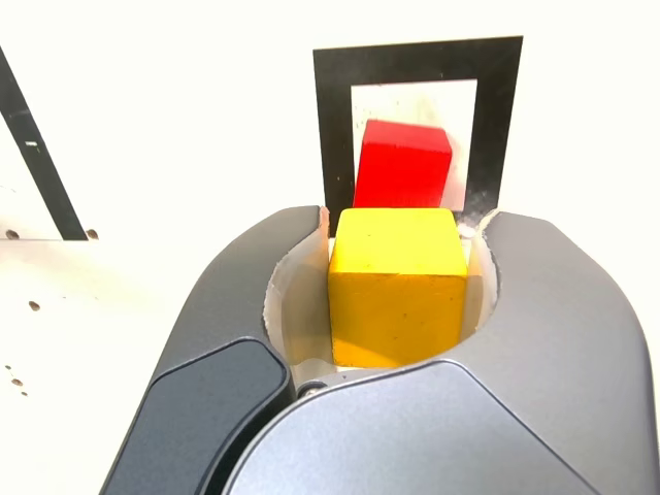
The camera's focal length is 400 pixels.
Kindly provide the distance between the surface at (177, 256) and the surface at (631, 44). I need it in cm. 27.4 centimeters
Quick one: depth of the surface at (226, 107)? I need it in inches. 8.6 inches
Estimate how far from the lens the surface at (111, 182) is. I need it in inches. 9.9 inches
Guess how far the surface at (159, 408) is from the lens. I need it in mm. 65 millimeters
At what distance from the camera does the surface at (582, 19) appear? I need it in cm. 17.6 centimeters
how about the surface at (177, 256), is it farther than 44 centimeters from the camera no
